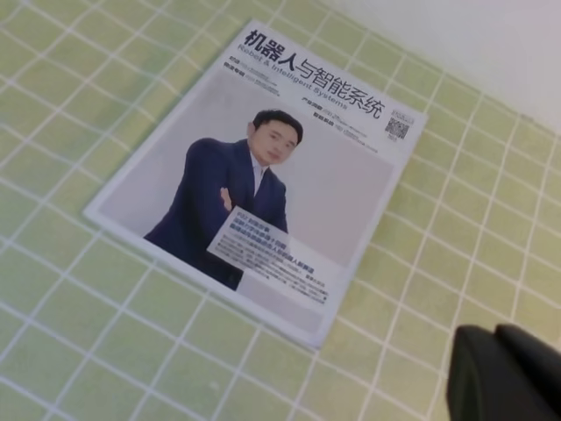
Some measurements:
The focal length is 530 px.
Distance from camera to the point at (339,24) minus distance to the point at (30,33): what is it? Answer: around 109 mm
What's the camera's distance to the point at (336,72)? Answer: around 556 mm
How far is the point at (199,260) from where the picture was taken? Answer: around 419 mm
The point at (243,273) is how far from the camera? Answer: around 423 mm
How far is the point at (30,33) located from the point at (62,18)? Answer: around 35 mm
